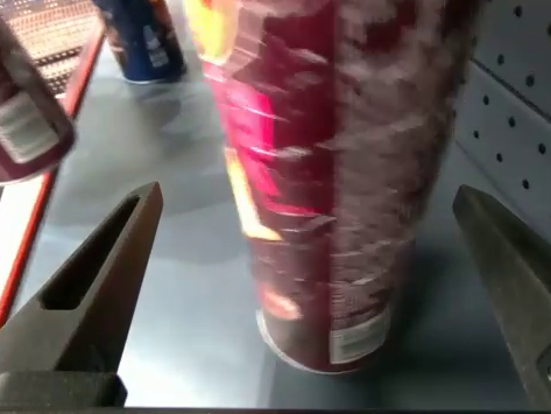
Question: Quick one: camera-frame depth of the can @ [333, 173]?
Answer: 0.083 metres.

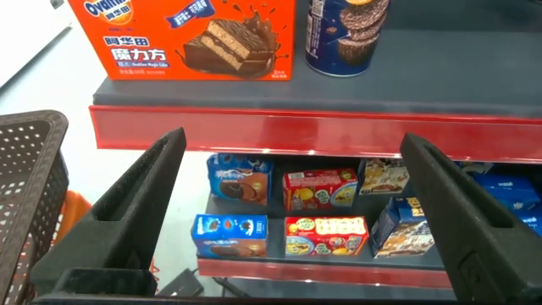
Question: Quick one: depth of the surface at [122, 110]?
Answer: 0.241 metres.

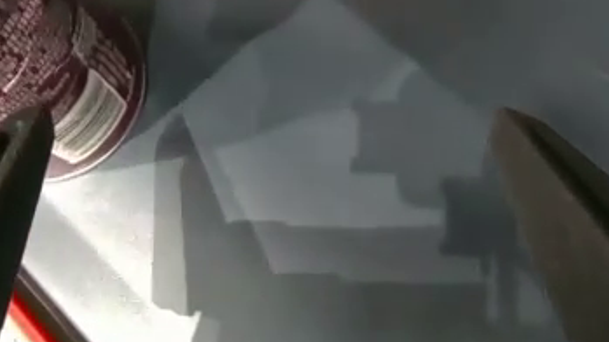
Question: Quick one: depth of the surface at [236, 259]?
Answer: 0.195 metres.

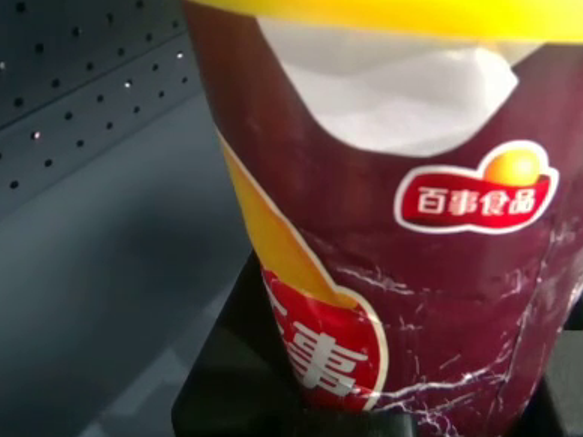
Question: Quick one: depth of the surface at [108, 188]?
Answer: 0.352 metres.

